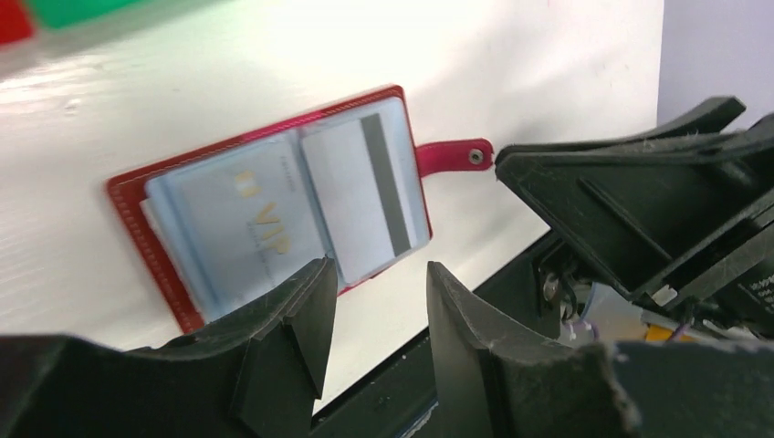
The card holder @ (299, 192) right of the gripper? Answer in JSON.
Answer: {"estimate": false}
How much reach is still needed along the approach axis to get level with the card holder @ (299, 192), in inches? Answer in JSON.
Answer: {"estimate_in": 2.2}
